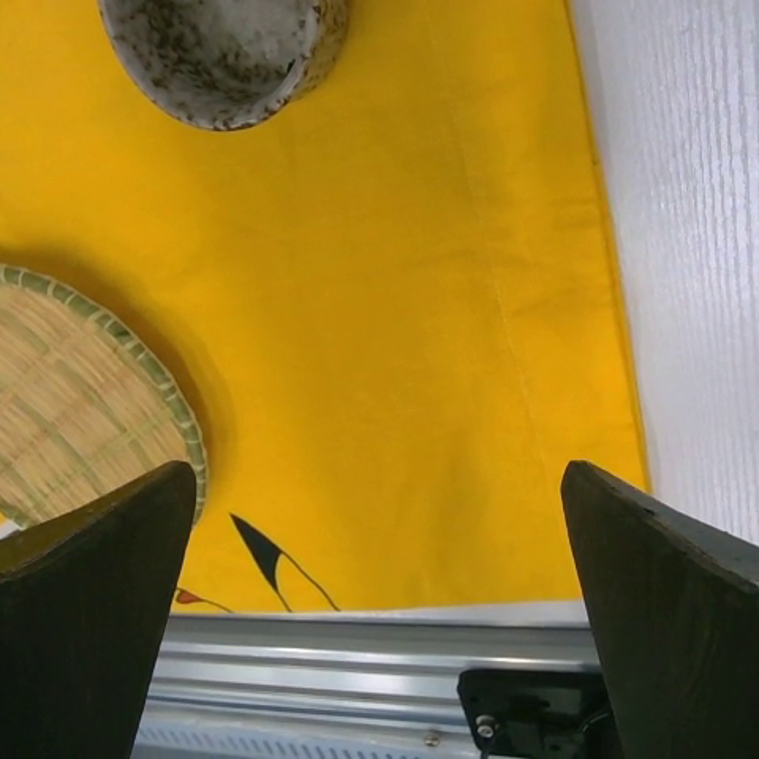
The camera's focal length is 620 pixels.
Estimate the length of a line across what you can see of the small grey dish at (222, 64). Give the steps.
Real size ~ 6.6 cm
Edge pixels: (124, 65), (332, 65)
Apparent size = 332 - 124 = 208 px
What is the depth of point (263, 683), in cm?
42.8
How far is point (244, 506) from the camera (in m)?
0.339
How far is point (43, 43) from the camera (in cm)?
23.6
